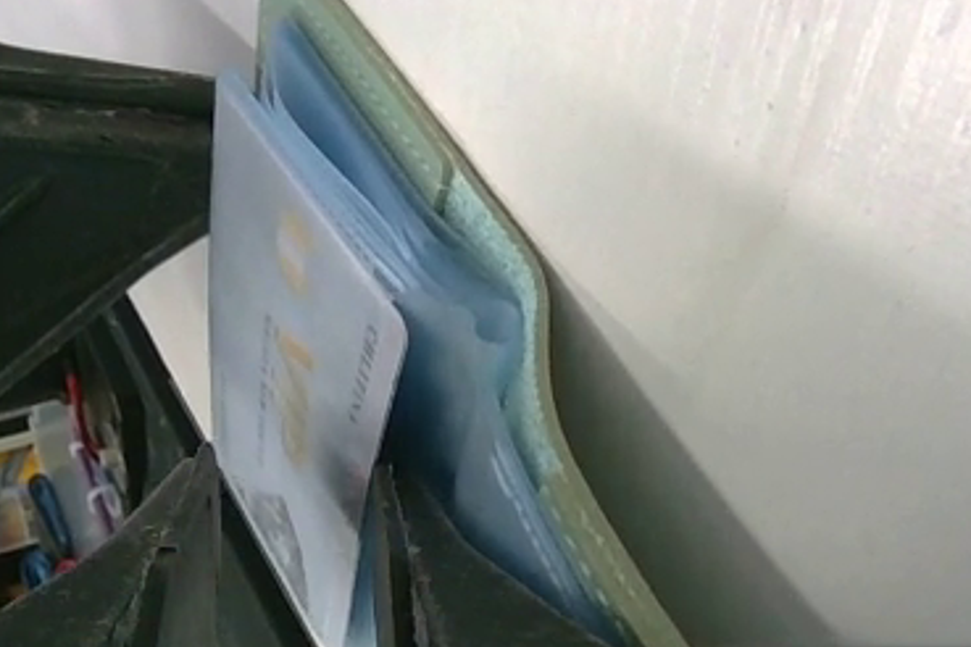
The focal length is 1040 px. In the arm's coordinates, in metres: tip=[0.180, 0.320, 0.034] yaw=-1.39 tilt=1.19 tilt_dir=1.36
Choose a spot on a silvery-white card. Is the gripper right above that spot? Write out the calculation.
Silvery-white card: pixel (309, 335)
Where the gripper would land: (331, 473)
Offset right in the picture ≈ -0.006 m
Offset up in the picture ≈ 0.020 m
Picture right, in the arm's axes = (cos(yaw), sin(yaw)) = (cos(-1.39), sin(-1.39)) = (0.180, -0.984)
Picture up, in the arm's axes = (-sin(yaw), cos(yaw)) = (0.984, 0.180)
Move = offset right * picture right + offset up * picture up = -0.006 * (0.180, -0.984) + 0.020 * (0.984, 0.180) = (0.019, 0.010) m
Goal = tip + move = (0.180, 0.320) + (0.019, 0.010) = (0.199, 0.330) m
Distance to move = sqrt(0.019^2 + 0.010^2) = 0.021 m
Lined up (within 0.02 m)? 0.021 >= 0.02, so no
